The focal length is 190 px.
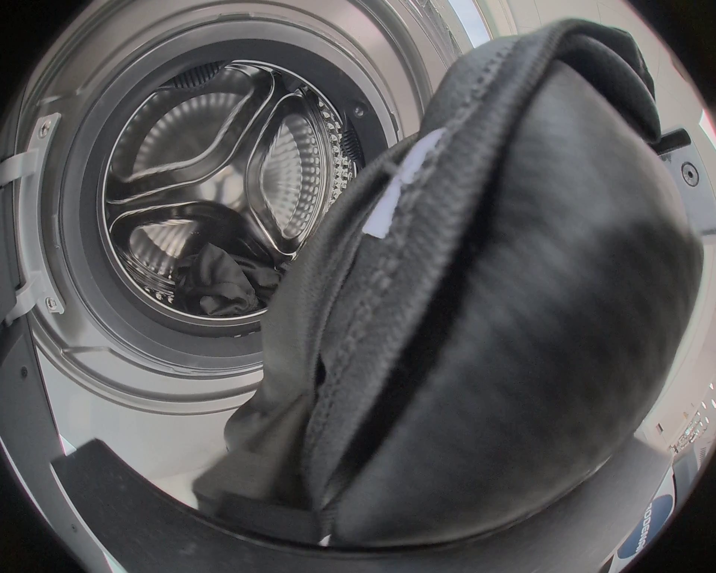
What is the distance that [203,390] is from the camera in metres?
0.165

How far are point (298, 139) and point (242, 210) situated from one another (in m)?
0.202

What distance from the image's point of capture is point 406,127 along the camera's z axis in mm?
171

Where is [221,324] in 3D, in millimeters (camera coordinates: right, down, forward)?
(-173, 49, 213)

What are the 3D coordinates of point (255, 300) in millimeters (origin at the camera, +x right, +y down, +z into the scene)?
(-152, 22, 267)

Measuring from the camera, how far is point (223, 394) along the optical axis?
18.8cm

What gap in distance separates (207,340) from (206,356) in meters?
0.030

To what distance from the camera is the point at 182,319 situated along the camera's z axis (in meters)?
0.172

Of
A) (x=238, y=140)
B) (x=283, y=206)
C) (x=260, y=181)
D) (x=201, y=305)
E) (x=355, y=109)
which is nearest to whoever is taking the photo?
(x=355, y=109)

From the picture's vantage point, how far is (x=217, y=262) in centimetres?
23.1

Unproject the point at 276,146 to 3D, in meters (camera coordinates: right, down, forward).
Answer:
(-0.171, -0.292, 0.334)

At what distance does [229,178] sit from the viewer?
0.957 feet

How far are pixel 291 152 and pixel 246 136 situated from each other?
11.2 cm

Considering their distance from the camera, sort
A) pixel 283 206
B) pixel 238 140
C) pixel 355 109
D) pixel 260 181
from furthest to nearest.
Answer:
pixel 283 206, pixel 260 181, pixel 238 140, pixel 355 109

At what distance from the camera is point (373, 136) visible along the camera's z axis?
0.168 metres

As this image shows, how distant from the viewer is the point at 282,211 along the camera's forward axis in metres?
0.424

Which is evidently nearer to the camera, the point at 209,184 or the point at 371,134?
the point at 371,134

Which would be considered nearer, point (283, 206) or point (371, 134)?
point (371, 134)

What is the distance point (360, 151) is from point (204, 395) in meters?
0.340

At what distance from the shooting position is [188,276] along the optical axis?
0.751 ft

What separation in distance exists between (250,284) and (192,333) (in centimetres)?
12.9

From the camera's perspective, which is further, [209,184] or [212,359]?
[209,184]

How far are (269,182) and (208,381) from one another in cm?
38.0
